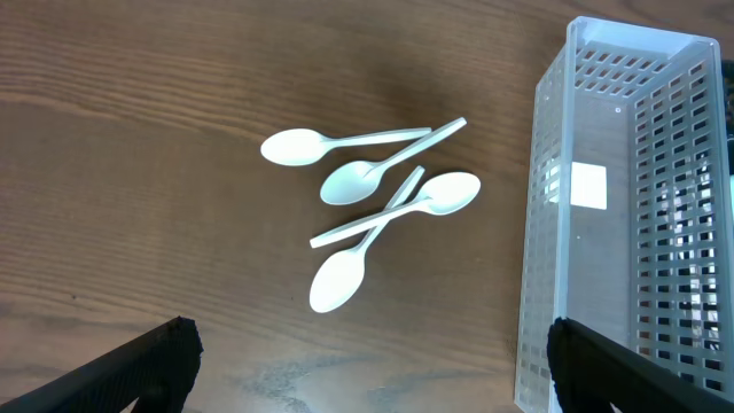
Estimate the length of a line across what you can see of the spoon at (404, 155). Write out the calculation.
Physical size ≈ 15.4 cm
Edge pixels: (321, 198), (456, 130)
Size in pixels = sqrt((456 - 321)^2 + (198 - 130)^2) = 151 px
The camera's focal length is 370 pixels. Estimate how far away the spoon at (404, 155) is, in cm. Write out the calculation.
Depth = focal length * physical size / size in pixels = 370 * 15.4 / 151 = 37.7 cm
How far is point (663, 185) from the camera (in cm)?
33.3
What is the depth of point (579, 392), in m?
0.082
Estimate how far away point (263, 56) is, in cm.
39.1
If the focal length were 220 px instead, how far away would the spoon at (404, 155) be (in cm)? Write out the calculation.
Depth = focal length * physical size / size in pixels = 220 * 15.4 / 151 = 22.4 cm
